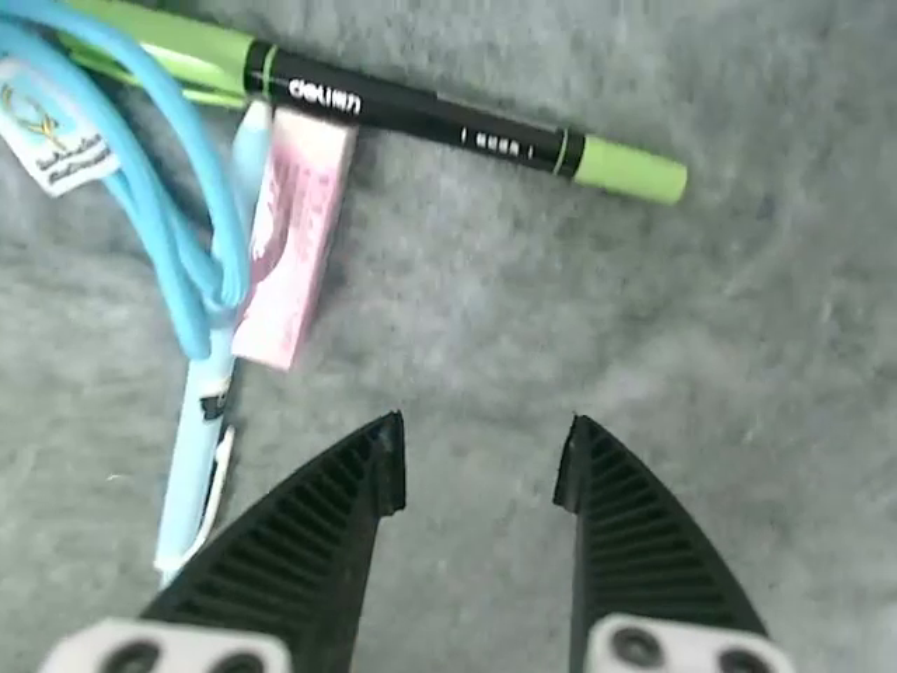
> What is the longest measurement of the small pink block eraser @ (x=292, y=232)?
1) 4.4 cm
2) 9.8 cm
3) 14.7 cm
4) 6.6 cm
4)
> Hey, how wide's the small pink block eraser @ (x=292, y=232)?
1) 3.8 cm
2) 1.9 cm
2)
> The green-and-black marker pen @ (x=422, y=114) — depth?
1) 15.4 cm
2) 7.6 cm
1)
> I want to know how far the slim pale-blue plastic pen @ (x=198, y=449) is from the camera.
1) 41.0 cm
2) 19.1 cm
2)
